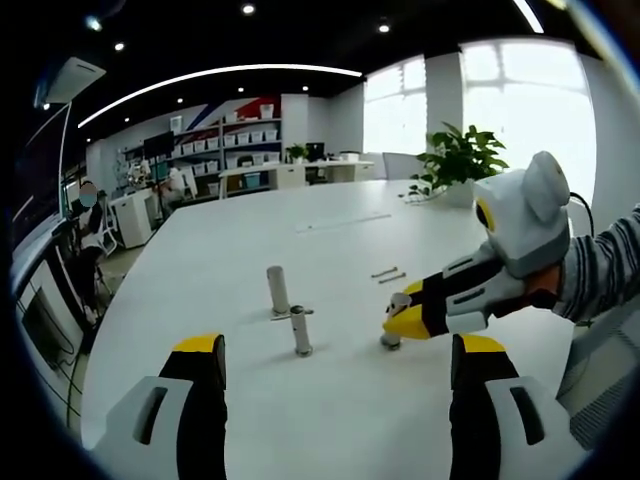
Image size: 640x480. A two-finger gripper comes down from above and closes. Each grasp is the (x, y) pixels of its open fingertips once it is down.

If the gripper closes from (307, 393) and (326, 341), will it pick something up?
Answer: No

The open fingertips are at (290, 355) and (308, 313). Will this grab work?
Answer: Yes

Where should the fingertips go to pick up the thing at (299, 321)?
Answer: [[278, 319], [326, 345]]

